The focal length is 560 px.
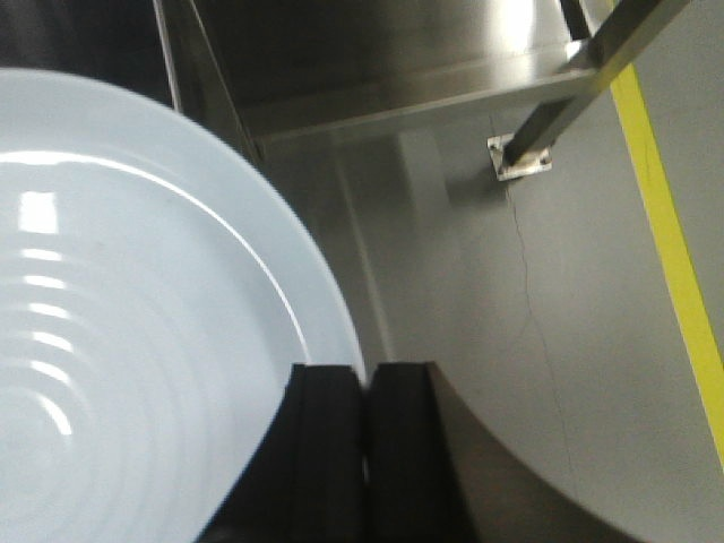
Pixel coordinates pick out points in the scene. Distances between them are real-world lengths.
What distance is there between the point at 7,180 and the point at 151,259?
0.048 m

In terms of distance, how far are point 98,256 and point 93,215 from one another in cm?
1.2

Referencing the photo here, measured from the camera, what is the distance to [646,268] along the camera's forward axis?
1.038 meters

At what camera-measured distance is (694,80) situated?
45.49 inches

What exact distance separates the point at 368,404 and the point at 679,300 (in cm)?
112.3

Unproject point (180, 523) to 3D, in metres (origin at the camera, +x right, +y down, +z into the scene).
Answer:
(-0.048, 0.070, 0.149)

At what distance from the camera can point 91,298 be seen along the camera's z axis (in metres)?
0.159

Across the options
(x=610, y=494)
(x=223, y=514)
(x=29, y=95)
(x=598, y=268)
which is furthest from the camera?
(x=598, y=268)

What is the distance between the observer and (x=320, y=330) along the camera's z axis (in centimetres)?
14.9

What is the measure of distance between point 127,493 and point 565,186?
1036 mm

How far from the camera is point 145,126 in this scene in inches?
6.02

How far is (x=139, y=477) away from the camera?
15.1 cm

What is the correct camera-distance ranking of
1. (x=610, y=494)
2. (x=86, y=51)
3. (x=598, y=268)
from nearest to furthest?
(x=86, y=51)
(x=610, y=494)
(x=598, y=268)

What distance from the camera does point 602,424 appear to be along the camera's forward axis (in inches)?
38.44

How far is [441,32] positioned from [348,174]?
407 millimetres

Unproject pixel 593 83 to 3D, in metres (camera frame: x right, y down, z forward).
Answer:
(0.287, -0.216, 0.689)

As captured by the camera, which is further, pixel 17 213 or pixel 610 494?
pixel 610 494

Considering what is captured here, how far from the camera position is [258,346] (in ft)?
0.506

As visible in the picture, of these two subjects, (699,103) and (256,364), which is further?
(699,103)

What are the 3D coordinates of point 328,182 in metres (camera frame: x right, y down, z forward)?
(-0.060, -0.141, 1.049)

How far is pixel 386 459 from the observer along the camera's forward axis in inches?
3.70

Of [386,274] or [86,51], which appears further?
[386,274]

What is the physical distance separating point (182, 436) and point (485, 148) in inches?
39.29
